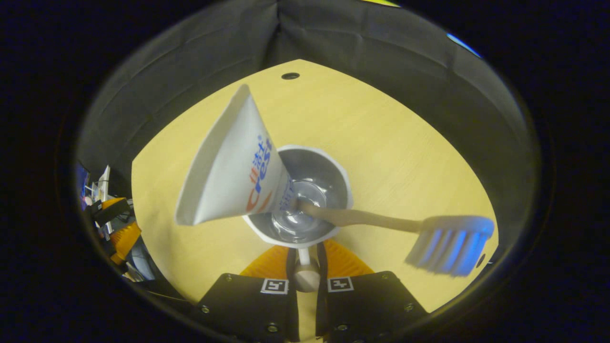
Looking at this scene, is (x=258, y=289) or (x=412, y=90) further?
(x=412, y=90)

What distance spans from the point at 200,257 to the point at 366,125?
1.305 feet

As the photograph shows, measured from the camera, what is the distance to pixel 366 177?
223 millimetres

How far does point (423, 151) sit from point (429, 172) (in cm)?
5.2

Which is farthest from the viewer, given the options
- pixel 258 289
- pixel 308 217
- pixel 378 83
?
pixel 378 83

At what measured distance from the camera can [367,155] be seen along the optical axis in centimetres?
23.5

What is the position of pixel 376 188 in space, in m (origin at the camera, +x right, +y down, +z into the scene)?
(0.114, 0.003, 0.216)

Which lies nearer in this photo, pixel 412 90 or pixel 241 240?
pixel 241 240

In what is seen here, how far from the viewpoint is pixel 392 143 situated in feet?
0.794

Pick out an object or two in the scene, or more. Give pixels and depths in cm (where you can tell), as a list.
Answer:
- toothpaste tube (228, 167)
- toothbrush (381, 221)
- cup (333, 167): 12.1 cm

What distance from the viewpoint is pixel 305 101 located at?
0.939 feet

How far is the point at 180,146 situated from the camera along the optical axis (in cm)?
27.8

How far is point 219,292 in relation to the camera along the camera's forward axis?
5.4 cm

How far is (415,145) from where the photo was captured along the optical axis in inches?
9.42

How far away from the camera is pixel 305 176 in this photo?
159 millimetres

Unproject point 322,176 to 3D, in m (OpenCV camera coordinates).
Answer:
(0.020, -0.011, 0.144)

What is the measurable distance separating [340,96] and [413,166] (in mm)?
226

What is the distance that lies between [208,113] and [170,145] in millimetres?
138
